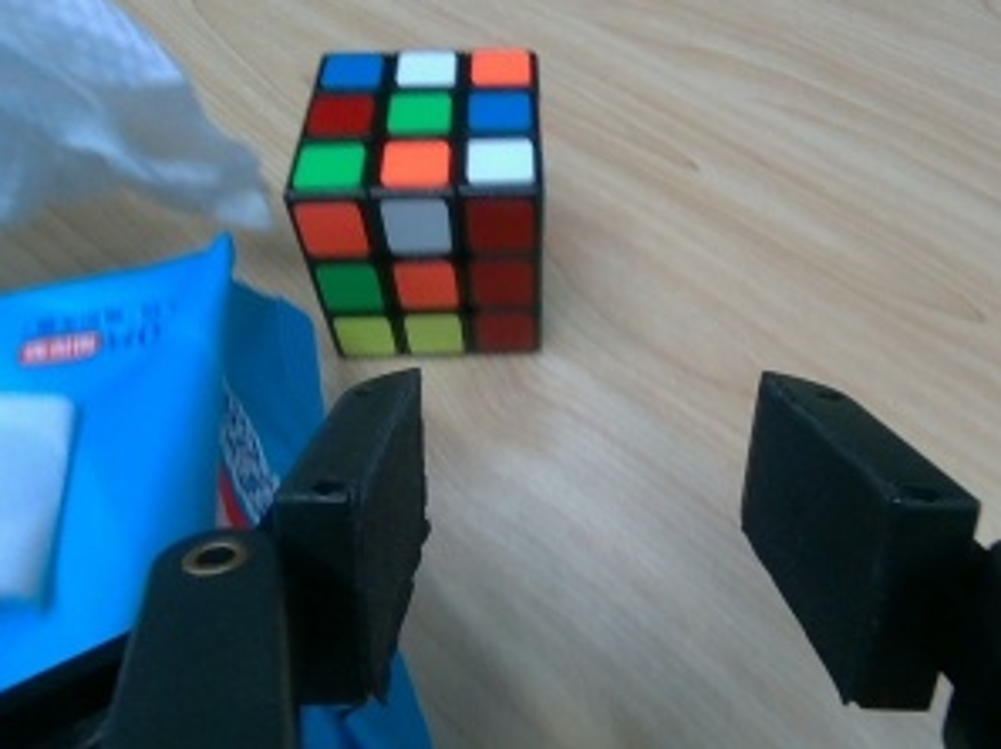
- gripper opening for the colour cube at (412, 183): 5 centimetres.
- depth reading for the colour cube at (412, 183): 15 centimetres.
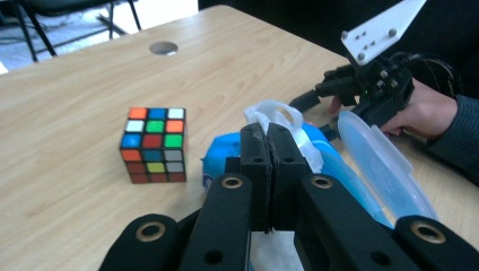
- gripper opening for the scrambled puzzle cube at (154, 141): 6 centimetres.
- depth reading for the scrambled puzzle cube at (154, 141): 22 centimetres.
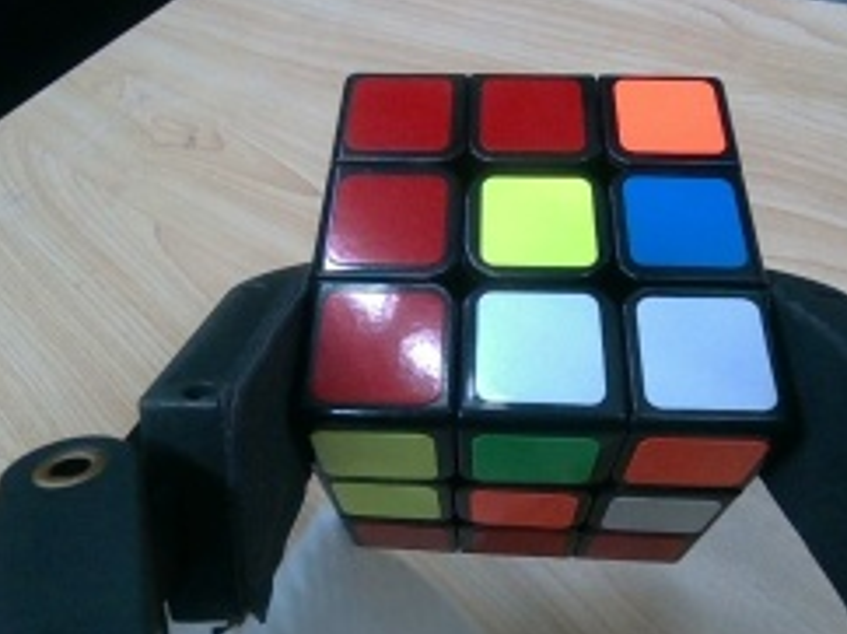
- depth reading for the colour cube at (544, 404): 7 centimetres.
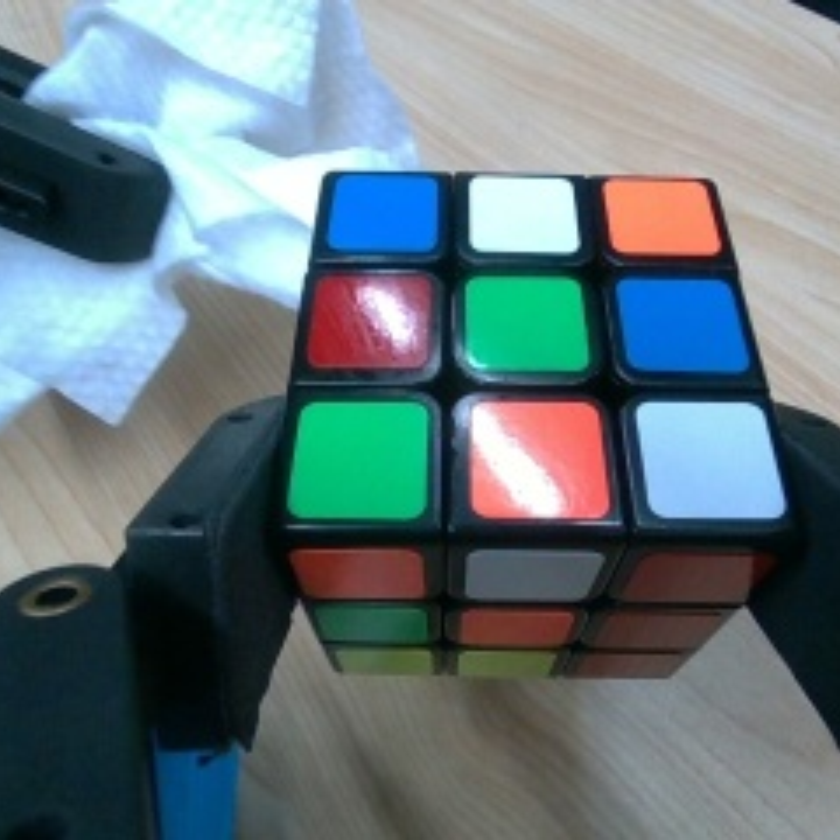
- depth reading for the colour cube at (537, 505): 7 centimetres.
